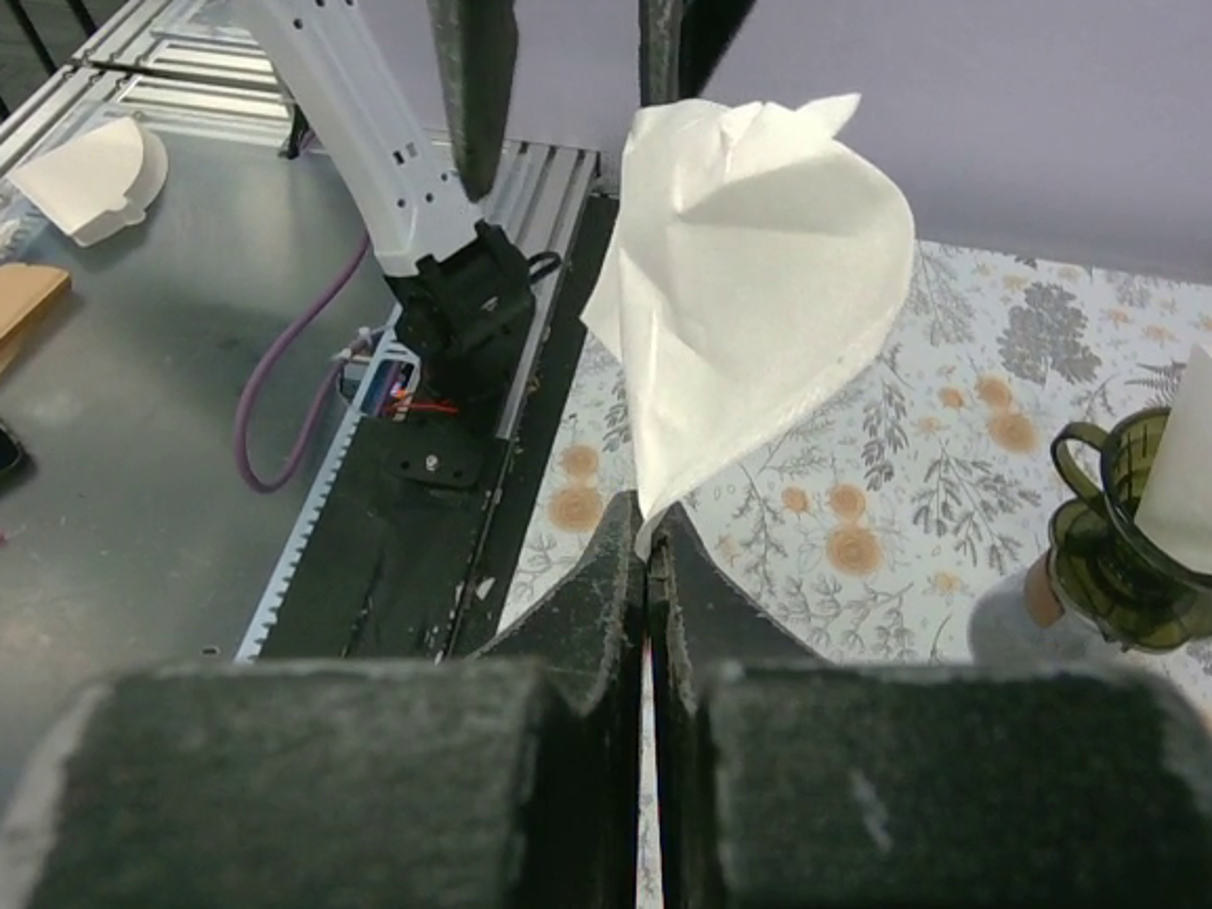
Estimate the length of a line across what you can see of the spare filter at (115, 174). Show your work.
Physical size ≈ 12.7 cm
Edge pixels: (45, 214), (164, 148)
Apparent size = √((164 − 45)² + (214 − 148)²) = 136 px
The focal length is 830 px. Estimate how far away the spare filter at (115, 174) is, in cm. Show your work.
Distance from the camera = focal length × physical size / apparent size = 830 × 12.7 / 136 = 77.5 cm
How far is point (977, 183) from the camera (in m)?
0.806
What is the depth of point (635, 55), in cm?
75.4
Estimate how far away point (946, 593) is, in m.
0.576
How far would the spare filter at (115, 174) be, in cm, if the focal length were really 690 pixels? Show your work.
Distance from the camera = focal length × physical size / apparent size = 690 × 12.7 / 136 = 64.4 cm
